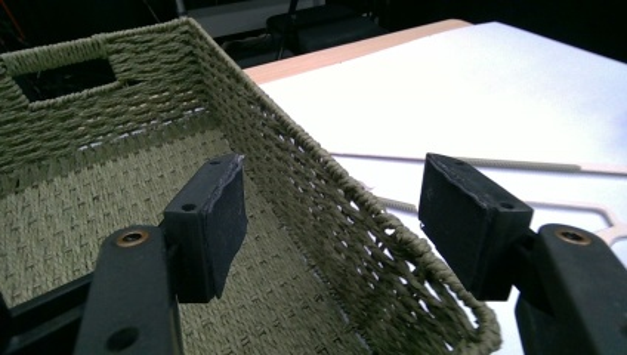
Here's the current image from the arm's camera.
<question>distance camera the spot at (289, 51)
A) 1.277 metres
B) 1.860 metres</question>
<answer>A)</answer>
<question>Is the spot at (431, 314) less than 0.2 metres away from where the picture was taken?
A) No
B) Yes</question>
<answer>B)</answer>
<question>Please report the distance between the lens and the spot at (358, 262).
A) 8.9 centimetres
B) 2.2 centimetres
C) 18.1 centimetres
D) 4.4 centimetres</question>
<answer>C)</answer>
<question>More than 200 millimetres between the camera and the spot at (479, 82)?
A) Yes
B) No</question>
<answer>A)</answer>
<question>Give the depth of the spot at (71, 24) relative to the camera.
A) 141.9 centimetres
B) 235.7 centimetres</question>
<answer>A)</answer>
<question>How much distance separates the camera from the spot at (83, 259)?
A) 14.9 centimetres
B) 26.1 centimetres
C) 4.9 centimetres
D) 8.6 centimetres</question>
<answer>B)</answer>
